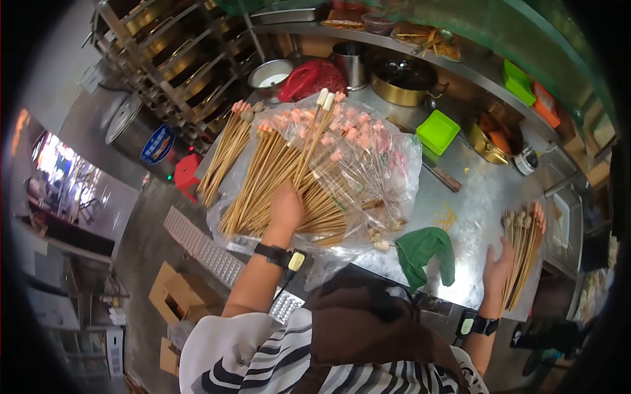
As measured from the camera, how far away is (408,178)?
18.63 inches

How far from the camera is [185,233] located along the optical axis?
5.005 feet

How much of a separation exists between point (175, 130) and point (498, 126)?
206.7 cm

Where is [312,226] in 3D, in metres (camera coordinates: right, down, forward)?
(-0.013, 0.098, 0.540)

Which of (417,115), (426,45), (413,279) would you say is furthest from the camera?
(417,115)

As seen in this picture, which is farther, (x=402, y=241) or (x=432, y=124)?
(x=432, y=124)

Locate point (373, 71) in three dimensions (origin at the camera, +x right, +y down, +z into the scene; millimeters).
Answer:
(216, -460, 664)

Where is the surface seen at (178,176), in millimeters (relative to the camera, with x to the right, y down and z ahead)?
(-1144, -113, 1375)

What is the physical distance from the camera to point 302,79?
65.1cm

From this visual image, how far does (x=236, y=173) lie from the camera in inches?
24.01

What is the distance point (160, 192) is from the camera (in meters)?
1.670

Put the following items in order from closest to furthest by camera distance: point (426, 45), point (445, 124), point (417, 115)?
point (426, 45) → point (445, 124) → point (417, 115)

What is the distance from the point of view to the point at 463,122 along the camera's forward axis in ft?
2.120

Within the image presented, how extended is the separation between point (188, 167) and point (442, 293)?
1.749 meters

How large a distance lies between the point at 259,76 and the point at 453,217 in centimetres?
90.5

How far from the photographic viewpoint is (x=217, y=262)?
4.528ft

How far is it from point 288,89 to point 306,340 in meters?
0.734

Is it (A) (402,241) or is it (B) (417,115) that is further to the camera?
(B) (417,115)

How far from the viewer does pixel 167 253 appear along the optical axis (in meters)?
1.483

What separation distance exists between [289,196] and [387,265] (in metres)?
0.328

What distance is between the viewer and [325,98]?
0.497 meters

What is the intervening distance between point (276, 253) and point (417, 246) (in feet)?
1.179

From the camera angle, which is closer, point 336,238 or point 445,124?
point 336,238
